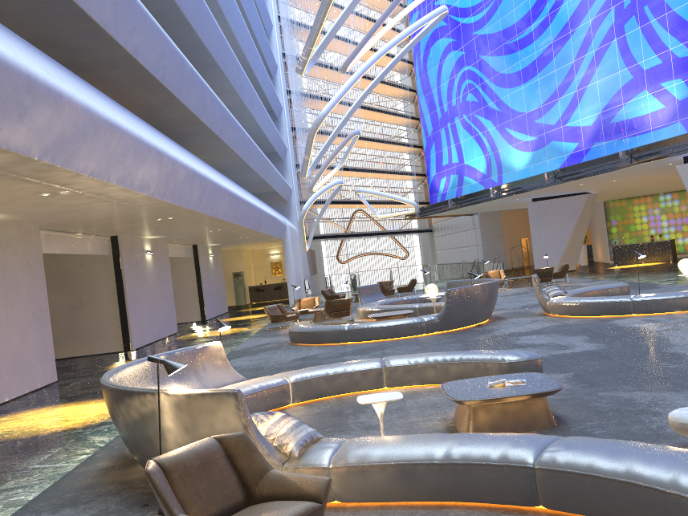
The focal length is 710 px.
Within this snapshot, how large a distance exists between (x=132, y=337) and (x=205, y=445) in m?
17.1

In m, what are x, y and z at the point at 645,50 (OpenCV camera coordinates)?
(11.27, -7.73, 26.57)

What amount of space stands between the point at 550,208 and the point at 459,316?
2361 cm

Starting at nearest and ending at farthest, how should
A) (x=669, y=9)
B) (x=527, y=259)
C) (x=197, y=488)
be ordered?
(x=197, y=488), (x=669, y=9), (x=527, y=259)

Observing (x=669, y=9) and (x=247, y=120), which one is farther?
(x=247, y=120)

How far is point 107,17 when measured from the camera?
1133 cm

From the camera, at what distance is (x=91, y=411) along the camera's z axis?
11.2 m

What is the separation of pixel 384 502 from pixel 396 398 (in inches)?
43.2

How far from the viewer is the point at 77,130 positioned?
29.7ft

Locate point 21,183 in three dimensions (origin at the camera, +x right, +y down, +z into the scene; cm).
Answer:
(-442, -102, 980)

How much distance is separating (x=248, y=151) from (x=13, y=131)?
1895 centimetres

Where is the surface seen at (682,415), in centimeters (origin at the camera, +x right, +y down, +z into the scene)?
(273, 127, 570)

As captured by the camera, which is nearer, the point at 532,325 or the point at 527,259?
the point at 532,325

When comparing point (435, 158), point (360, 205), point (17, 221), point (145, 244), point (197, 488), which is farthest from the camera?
point (360, 205)

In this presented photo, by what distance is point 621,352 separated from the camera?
425 inches

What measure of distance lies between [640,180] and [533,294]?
12.0 metres

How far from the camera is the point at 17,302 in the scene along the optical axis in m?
14.2

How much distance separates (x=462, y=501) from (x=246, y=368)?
9.34 meters

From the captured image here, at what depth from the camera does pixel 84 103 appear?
358 inches

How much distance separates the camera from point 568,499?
4.62 meters

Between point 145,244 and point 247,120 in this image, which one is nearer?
point 145,244

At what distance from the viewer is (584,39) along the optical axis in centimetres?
2988

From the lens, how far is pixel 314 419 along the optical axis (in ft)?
28.4
